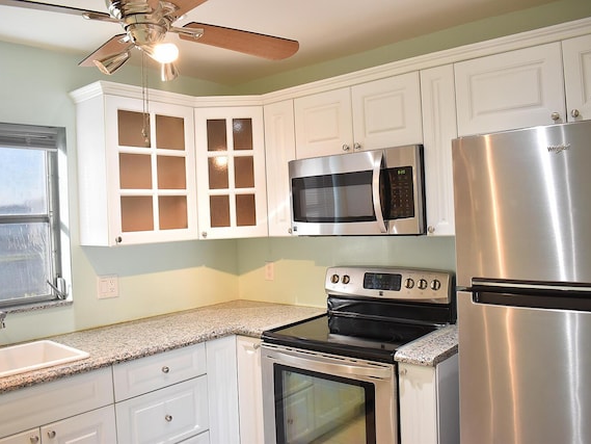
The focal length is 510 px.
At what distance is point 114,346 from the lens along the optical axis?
91.1 inches

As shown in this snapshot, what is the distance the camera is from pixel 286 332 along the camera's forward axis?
2438mm

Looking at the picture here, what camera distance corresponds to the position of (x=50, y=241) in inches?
104

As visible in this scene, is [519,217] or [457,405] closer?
[519,217]

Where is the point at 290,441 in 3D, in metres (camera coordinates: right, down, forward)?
(-0.02, 1.02, 2.37)

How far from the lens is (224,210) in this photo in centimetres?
288

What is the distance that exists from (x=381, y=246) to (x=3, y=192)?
193cm

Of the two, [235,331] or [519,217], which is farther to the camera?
[235,331]

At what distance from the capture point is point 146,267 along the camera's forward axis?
297cm

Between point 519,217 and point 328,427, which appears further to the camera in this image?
point 328,427

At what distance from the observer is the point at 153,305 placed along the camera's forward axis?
2989mm

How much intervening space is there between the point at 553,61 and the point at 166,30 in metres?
1.45

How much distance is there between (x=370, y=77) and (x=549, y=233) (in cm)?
122

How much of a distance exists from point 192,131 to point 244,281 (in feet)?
3.65

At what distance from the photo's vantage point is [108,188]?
97.9 inches

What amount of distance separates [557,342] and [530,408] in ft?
0.77

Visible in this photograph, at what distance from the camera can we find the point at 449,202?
7.27 feet

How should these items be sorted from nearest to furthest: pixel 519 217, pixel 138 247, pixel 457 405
pixel 519 217 < pixel 457 405 < pixel 138 247

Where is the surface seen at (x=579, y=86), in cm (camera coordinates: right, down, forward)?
(105, -50, 188)

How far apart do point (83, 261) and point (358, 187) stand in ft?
4.88

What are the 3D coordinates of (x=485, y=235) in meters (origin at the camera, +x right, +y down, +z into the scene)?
(0.63, 0.04, 1.69)

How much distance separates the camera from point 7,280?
2.48 metres

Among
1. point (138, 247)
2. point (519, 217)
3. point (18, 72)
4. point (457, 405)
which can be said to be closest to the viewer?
point (519, 217)
